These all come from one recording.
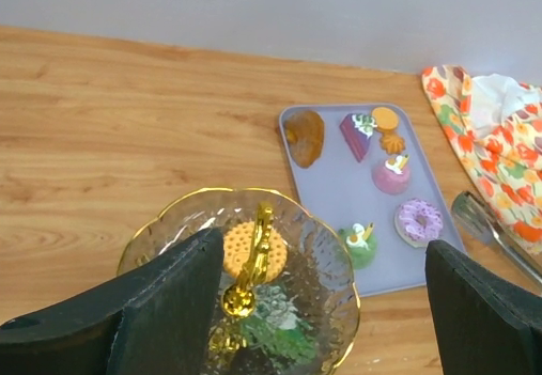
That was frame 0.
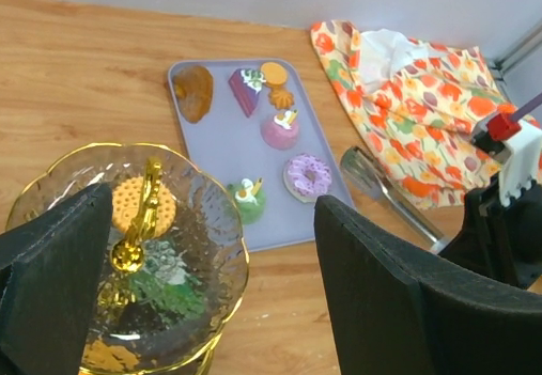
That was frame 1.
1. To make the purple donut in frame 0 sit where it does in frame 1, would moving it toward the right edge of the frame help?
no
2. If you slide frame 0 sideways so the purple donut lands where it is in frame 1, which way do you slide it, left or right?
left
